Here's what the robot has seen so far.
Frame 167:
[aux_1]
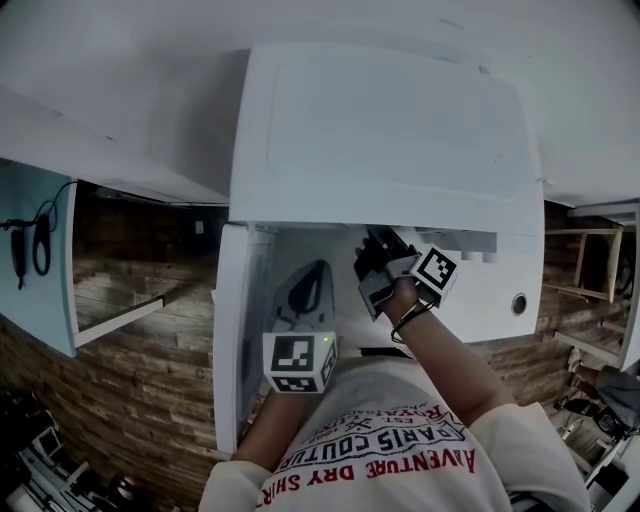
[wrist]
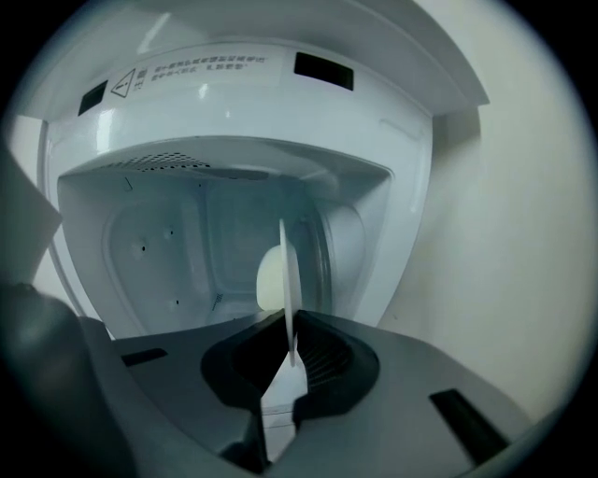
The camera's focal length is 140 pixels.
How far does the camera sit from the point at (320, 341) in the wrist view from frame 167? around 7.5 cm
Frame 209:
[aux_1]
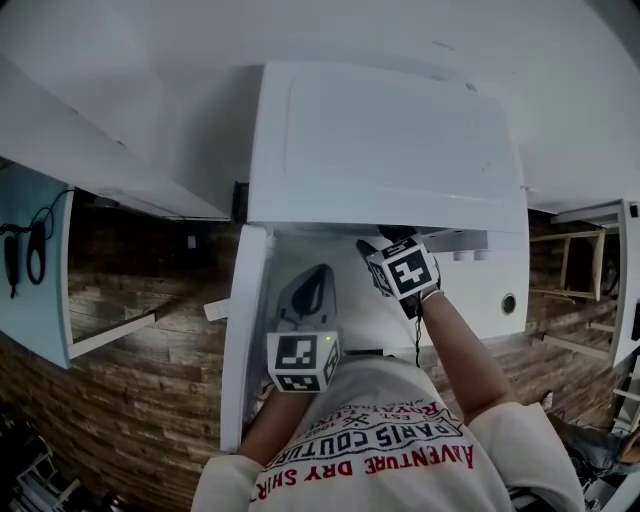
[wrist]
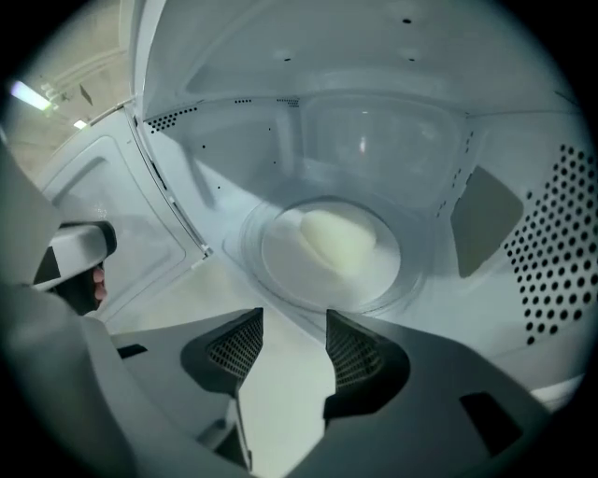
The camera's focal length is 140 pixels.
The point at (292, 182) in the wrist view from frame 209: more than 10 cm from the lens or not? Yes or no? yes
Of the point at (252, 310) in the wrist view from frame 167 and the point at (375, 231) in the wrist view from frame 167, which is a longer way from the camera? the point at (252, 310) in the wrist view from frame 167
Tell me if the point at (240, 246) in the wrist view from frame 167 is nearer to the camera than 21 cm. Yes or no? no
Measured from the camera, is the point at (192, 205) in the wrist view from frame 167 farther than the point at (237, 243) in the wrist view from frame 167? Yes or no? no
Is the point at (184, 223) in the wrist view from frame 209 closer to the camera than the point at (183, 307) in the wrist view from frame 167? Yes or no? yes
